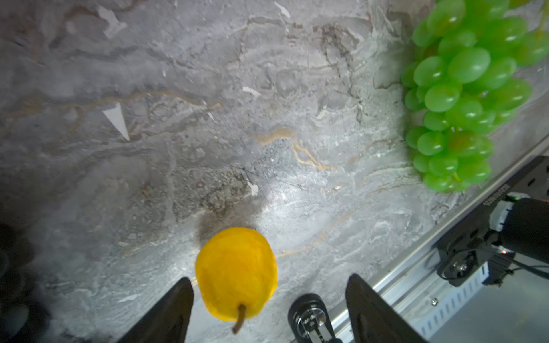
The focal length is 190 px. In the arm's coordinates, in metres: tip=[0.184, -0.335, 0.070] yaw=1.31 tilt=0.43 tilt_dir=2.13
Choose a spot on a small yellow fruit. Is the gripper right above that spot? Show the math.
Small yellow fruit: at (236, 273)
Going straight down, the gripper lands at: (261, 274)
Gap right in the picture ≈ -0.013 m
Gap up in the picture ≈ 0.003 m
Picture right, in the arm's axes = (cos(yaw), sin(yaw)) = (cos(1.31), sin(1.31)) = (0.258, 0.966)
Picture up, in the arm's axes = (-sin(yaw), cos(yaw)) = (-0.966, 0.258)
Move = gap right * picture right + gap up * picture up = -0.013 * (0.258, 0.966) + 0.003 * (-0.966, 0.258) = (-0.006, -0.012) m
New position = tip + move = (0.184, -0.335) + (-0.006, -0.012) = (0.178, -0.347) m
Length of the move = sqrt((-0.006)^2 + (-0.012)^2) = 0.013 m
Lined up (within 0.02 m)? 0.013 < 0.02, so yes
